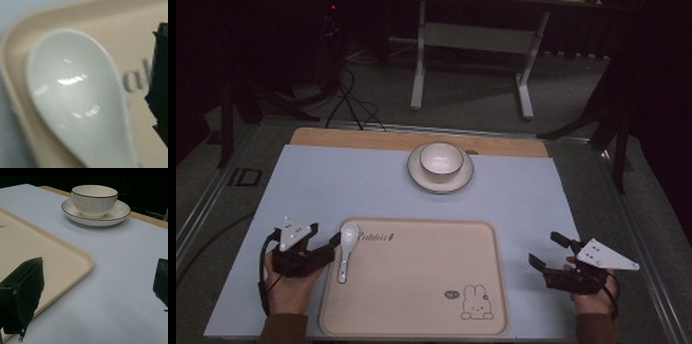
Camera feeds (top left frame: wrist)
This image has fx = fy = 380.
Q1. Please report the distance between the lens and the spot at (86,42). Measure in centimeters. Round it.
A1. 19

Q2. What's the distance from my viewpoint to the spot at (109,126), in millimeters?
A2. 177

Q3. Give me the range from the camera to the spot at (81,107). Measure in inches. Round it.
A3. 7

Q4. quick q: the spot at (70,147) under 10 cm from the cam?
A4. no

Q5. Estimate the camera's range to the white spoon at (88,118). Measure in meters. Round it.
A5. 0.18

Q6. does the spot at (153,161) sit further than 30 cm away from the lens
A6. no

